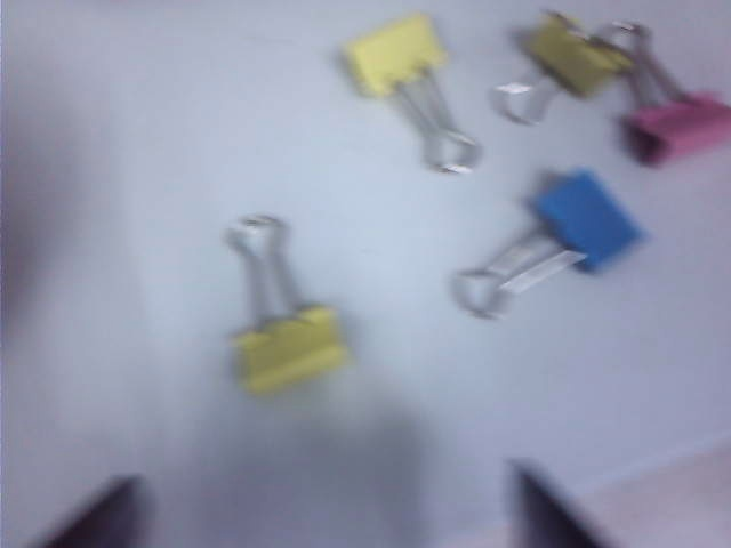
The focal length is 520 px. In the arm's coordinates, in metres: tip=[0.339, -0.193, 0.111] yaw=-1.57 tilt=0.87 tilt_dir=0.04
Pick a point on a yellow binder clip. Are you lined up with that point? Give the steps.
Yellow binder clip: at (288, 351)
Where the gripper would land if lowered straight down: (340, 480)
Offset right in the image: about -0.014 m
Offset up in the image: about 0.029 m
Image right, in the arm's axes = (cos(yaw), sin(yaw)) = (cos(-1.57), sin(-1.57)) = (0.001, -1.000)
Image up, in the arm's axes = (-sin(yaw), cos(yaw)) = (1.000, 0.001)
Move = offset right * image right + offset up * image up = -0.014 * (0.001, -1.000) + 0.029 * (1.000, 0.001) = (0.029, 0.014) m
Goal = tip + move = (0.339, -0.193) + (0.029, 0.014) = (0.368, -0.179) m
Length of the move = sqrt(0.029^2 + 0.014^2) = 0.032 m
Lined up (within 0.02 m)? 0.032 >= 0.02, so no
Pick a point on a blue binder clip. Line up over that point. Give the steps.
Blue binder clip: at (585, 219)
Where the gripper would land if lowered straight down: (340, 480)
Offset right in the image: about 0.061 m
Offset up in the image: about 0.064 m
Image right, in the arm's axes = (cos(yaw), sin(yaw)) = (cos(-1.57), sin(-1.57)) = (0.001, -1.000)
Image up, in the arm's axes = (-sin(yaw), cos(yaw)) = (1.000, 0.001)
Move = offset right * image right + offset up * image up = 0.061 * (0.001, -1.000) + 0.064 * (1.000, 0.001) = (0.064, -0.061) m
Goal = tip + move = (0.339, -0.193) + (0.064, -0.061) = (0.403, -0.254) m
Length of the move = sqrt(0.064^2 + (-0.061)^2) = 0.088 m
Lined up before moving (within 0.02 m)? 0.088 >= 0.02, so no
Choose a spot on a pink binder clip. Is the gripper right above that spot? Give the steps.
Pink binder clip: at (681, 126)
Where the gripper would land if lowered straight down: (340, 480)
Offset right in the image: about 0.088 m
Offset up in the image: about 0.091 m
Image right, in the arm's axes = (cos(yaw), sin(yaw)) = (cos(-1.57), sin(-1.57)) = (0.001, -1.000)
Image up, in the arm's axes = (-sin(yaw), cos(yaw)) = (1.000, 0.001)
Move = offset right * image right + offset up * image up = 0.088 * (0.001, -1.000) + 0.091 * (1.000, 0.001) = (0.091, -0.088) m
Goal = tip + move = (0.339, -0.193) + (0.091, -0.088) = (0.430, -0.281) m
Length of the move = sqrt(0.091^2 + (-0.088)^2) = 0.127 m
Lined up (within 0.02 m)? 0.127 >= 0.02, so no
